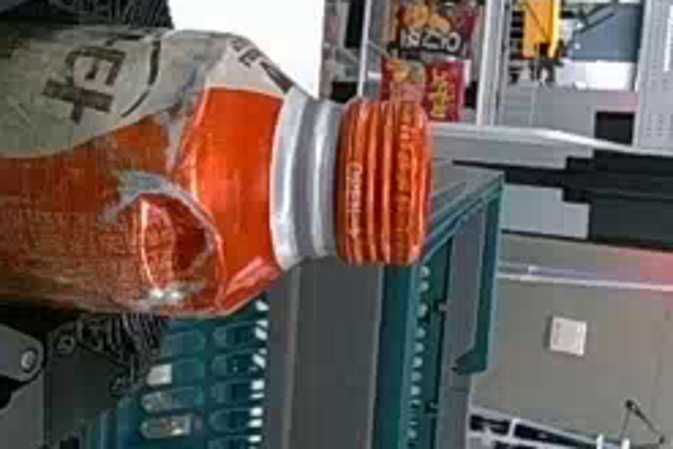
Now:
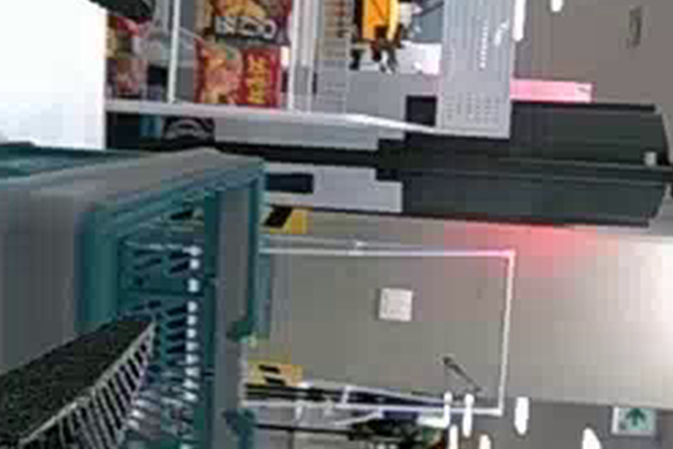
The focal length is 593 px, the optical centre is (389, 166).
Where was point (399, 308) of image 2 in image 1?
[572, 341]
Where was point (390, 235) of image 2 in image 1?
[567, 261]
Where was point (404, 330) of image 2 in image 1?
[579, 366]
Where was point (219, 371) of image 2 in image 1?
[444, 408]
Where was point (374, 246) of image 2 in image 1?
[548, 272]
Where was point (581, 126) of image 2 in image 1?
out of view
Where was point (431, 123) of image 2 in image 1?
[628, 142]
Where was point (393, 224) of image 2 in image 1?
[571, 250]
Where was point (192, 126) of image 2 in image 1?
hidden
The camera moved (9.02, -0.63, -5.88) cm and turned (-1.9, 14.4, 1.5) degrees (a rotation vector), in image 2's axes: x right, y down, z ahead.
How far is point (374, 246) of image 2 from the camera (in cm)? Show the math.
Match in image 1: (548, 272)
Lens distortion: small
Corrected for the turn = (548, 272) rotated by (1.9, -14.4, -1.5) degrees = (397, 246)
Parallax in x = 397 - 374 = 23 px
Pixels from centre = 397 - 389 = 8 px
Depth = (focal length × move right - pixels from centre × move ahead) / parallax = (593 × 9.02 - 8 × (-5.88)) / 23 = (5348.86 - (-47.04)) / 23 = 5395.9 / 23 = 234.6 cm
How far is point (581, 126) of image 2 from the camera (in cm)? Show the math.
Match in image 1: out of view, so can't triangulate
Estimated depth ≈ 160.9 cm
